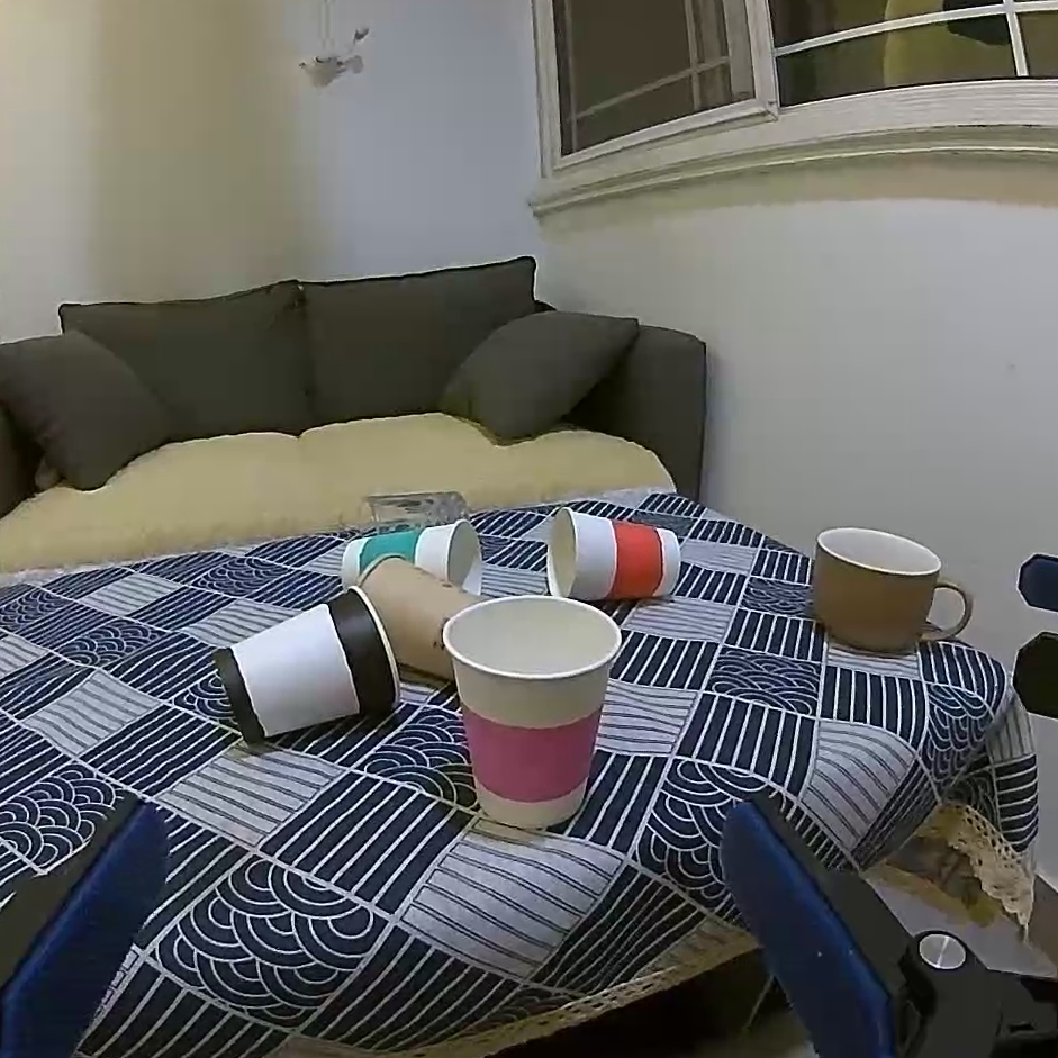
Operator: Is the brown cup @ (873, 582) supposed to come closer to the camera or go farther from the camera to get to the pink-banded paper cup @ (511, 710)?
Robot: closer
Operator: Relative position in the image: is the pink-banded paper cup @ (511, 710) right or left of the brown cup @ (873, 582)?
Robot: left
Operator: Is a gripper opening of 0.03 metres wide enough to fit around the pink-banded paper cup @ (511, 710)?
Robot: no
